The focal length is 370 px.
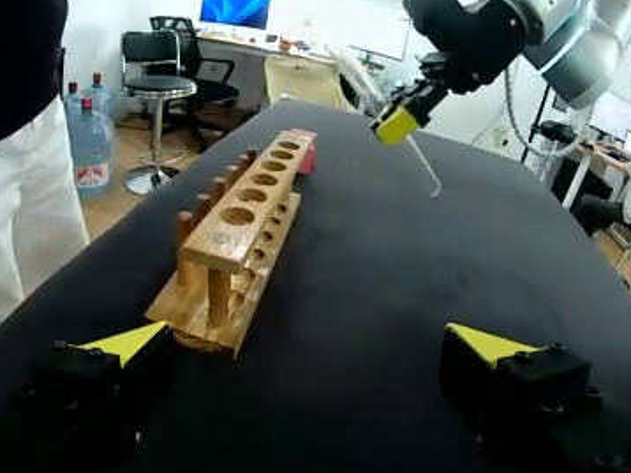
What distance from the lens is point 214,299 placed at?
23.4 cm

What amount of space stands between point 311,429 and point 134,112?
295.2 centimetres

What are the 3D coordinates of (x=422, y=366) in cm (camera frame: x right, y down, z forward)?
(8.2, 10.2, 26.9)

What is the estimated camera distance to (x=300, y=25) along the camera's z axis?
100.44 inches

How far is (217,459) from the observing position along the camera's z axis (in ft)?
0.573

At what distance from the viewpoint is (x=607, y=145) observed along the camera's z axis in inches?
82.99

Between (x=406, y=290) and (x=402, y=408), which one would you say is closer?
(x=402, y=408)

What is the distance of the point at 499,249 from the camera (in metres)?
0.465

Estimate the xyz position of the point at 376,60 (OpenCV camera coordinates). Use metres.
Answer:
(0.489, -1.367, 2.661)

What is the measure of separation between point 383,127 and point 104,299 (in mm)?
285

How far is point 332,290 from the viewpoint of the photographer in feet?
1.075

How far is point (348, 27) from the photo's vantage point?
2.513 metres

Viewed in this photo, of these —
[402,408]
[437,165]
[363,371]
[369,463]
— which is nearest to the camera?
[369,463]

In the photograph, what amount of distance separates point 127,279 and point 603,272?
2.145ft

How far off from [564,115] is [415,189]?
2456 millimetres

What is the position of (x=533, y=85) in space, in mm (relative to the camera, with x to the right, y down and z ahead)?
(1841, -1201, 2533)

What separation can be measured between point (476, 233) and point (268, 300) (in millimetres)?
332

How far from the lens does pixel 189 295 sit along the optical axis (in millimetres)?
264

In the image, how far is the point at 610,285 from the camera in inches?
17.48

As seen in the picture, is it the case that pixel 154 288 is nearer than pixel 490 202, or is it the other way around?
pixel 154 288

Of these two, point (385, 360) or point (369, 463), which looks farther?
point (385, 360)

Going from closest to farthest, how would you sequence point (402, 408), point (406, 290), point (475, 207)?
point (402, 408) < point (406, 290) < point (475, 207)

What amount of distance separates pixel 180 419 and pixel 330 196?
350 mm
